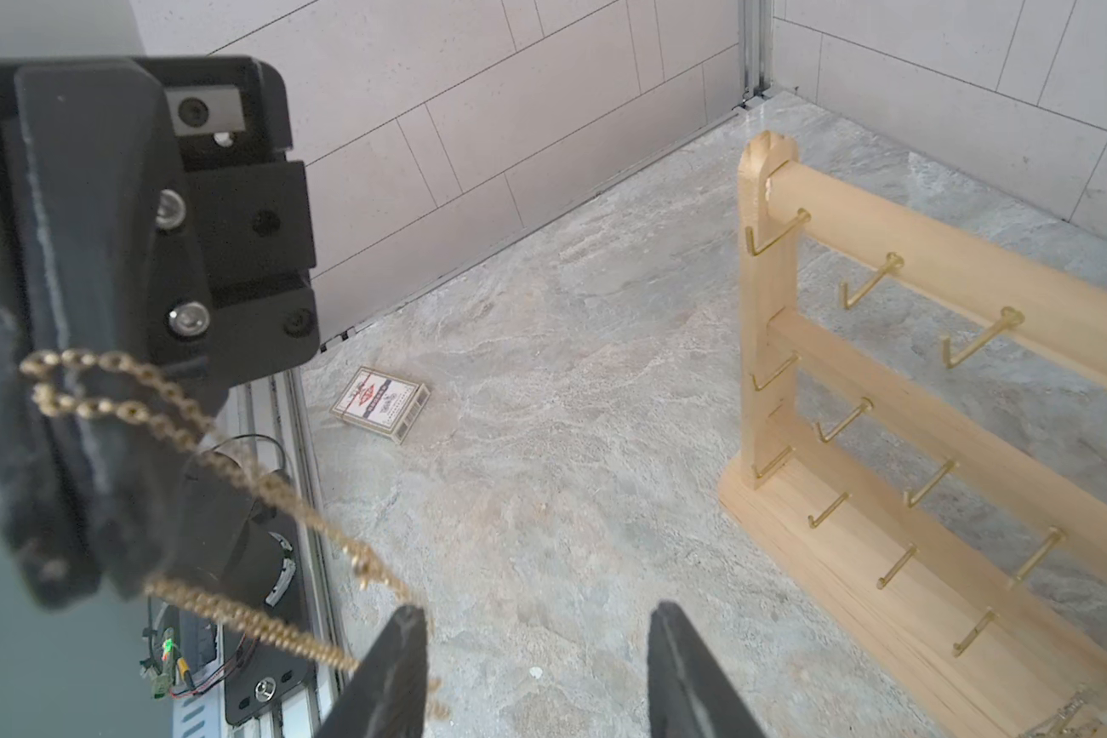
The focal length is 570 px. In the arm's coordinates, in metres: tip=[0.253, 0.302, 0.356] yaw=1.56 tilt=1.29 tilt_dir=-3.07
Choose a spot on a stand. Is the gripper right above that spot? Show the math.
Stand: pixel (979, 433)
Where the gripper would land: below the image
Offset right in the image ≈ 0.158 m
Offset up in the image ≈ 0.113 m
Image right, in the arm's axes = (cos(yaw), sin(yaw)) = (cos(1.56), sin(1.56)) = (0.011, 1.000)
Image up, in the arm's axes = (-sin(yaw), cos(yaw)) = (-1.000, 0.011)
Move = offset right * image right + offset up * image up = 0.158 * (0.011, 1.000) + 0.113 * (-1.000, 0.011) = (-0.111, 0.159) m
Target = tip + move = (0.253, 0.302) + (-0.111, 0.159) = (0.142, 0.461) m
Distance to move = sqrt((-0.111)^2 + 0.159^2) = 0.194 m
Lined up (within 0.02 m)? 0.194 >= 0.02, so no
